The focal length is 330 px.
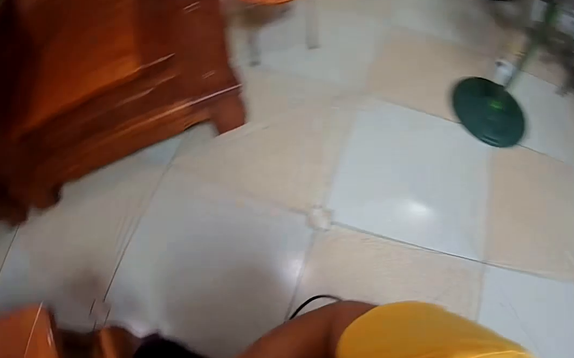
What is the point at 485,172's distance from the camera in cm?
112.0

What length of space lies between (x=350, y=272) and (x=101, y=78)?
3.062 feet

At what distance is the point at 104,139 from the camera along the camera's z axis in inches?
38.74

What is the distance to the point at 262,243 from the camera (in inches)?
39.49

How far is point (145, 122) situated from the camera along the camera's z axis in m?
1.00

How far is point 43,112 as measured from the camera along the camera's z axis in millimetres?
847

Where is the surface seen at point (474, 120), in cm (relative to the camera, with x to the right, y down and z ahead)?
(78.6, -24.5, 122.8)

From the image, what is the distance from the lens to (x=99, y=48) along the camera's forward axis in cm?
82.5

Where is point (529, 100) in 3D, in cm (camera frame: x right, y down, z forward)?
(118.9, -38.4, 129.3)

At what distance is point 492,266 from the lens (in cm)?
93.6

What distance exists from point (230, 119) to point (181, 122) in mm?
177

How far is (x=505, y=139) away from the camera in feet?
3.92

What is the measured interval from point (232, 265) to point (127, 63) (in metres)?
0.66

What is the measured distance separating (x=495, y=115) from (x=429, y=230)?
66.7 cm

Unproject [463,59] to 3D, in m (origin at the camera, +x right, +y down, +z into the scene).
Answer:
(0.836, -0.580, 1.364)

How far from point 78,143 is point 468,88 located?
1.56 m

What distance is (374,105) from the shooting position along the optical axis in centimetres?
123.3

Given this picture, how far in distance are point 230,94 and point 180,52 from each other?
0.870 ft
